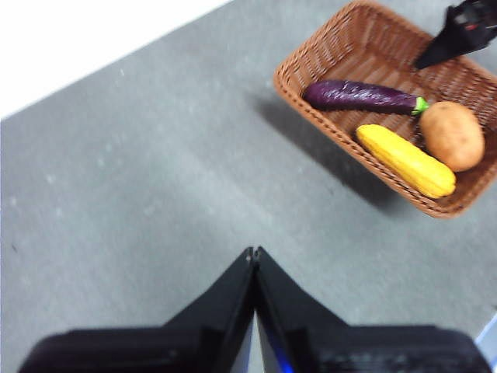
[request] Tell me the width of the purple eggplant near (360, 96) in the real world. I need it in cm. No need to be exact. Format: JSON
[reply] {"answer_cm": 4}
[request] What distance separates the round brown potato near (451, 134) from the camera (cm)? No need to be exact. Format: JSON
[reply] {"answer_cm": 45}
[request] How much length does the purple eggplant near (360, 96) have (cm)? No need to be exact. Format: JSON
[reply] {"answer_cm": 16}
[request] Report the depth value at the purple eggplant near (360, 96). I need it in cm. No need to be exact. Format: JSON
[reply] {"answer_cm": 52}
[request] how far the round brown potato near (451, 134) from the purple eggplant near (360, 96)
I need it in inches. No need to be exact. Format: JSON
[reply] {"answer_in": 5}
